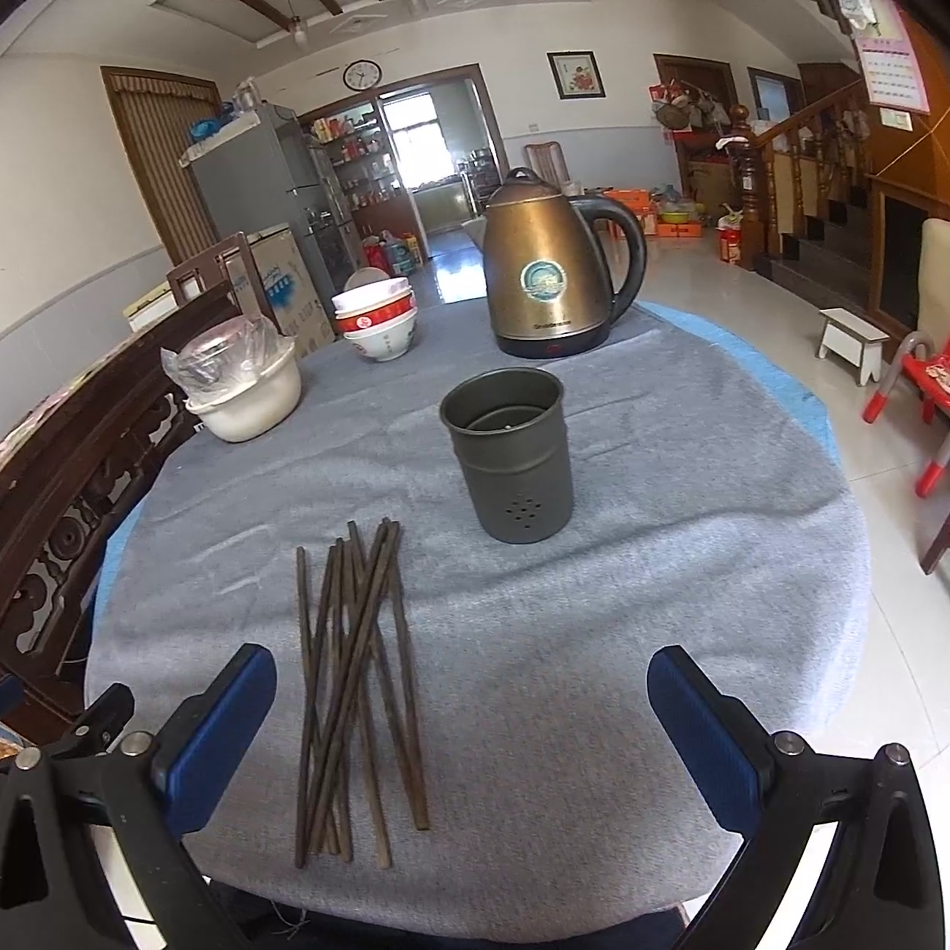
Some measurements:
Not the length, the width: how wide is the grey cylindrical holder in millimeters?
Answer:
Roughly 71 mm
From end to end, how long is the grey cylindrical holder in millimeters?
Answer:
Roughly 126 mm
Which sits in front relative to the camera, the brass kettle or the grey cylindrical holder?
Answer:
The grey cylindrical holder
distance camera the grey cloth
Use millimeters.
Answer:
Roughly 272 mm
